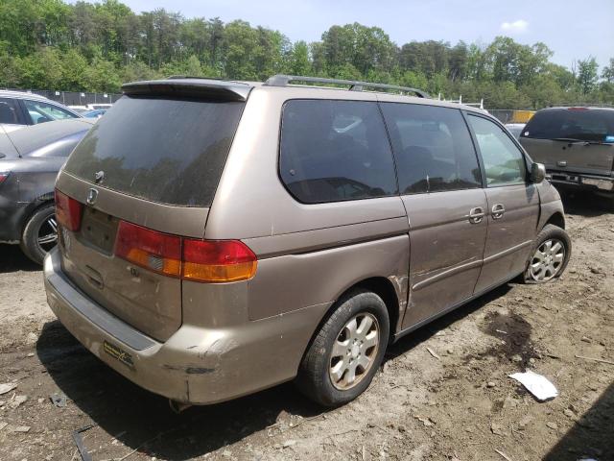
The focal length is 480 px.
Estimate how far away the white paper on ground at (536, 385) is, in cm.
325.4
